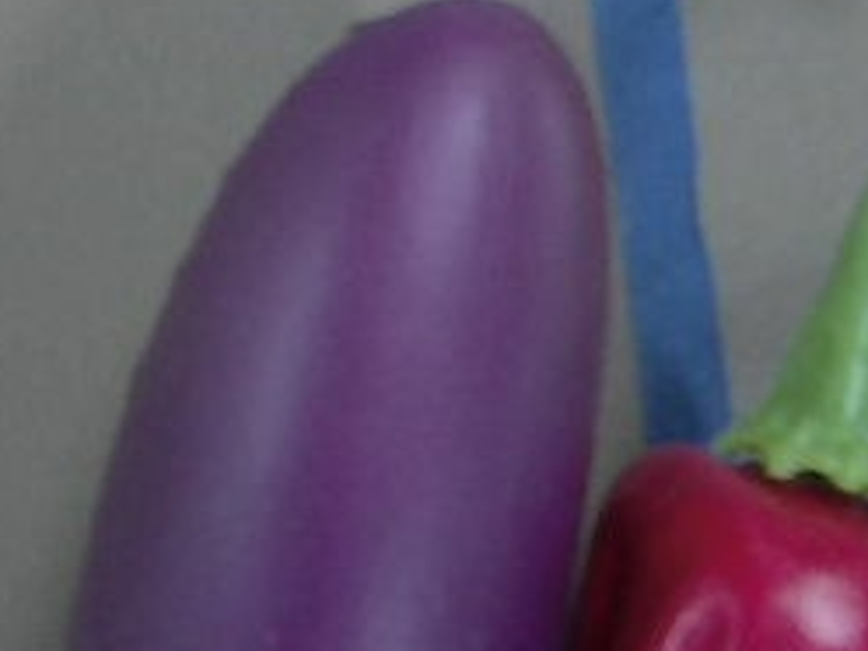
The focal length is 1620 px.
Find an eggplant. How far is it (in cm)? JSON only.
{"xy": [334, 537], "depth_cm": 12.7}
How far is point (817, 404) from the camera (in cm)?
13.8
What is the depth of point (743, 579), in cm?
12.1
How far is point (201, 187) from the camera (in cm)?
17.3
